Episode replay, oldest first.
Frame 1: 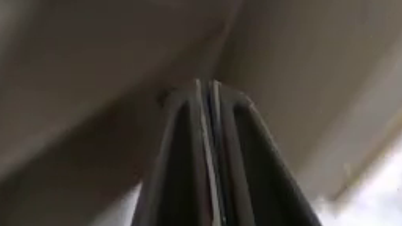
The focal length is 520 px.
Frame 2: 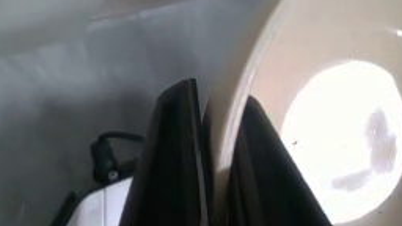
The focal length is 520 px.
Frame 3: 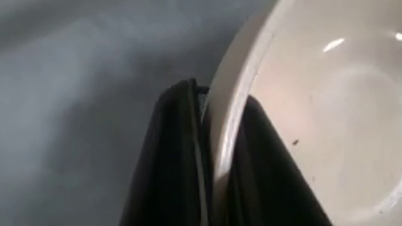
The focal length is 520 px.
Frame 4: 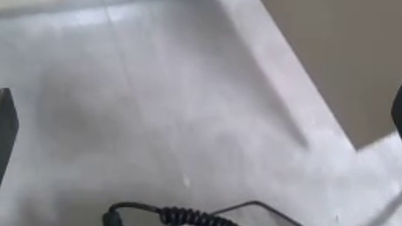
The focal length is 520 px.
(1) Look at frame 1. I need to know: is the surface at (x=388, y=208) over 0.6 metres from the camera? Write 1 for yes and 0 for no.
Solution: 1
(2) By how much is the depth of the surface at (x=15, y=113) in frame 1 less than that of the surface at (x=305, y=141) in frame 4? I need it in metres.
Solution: 0.648
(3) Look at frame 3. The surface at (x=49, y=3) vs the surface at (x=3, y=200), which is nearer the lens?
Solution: surface at (x=49, y=3)
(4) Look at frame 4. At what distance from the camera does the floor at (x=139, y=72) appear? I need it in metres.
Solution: 0.962
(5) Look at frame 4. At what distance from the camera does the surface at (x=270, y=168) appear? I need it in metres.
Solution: 1.004
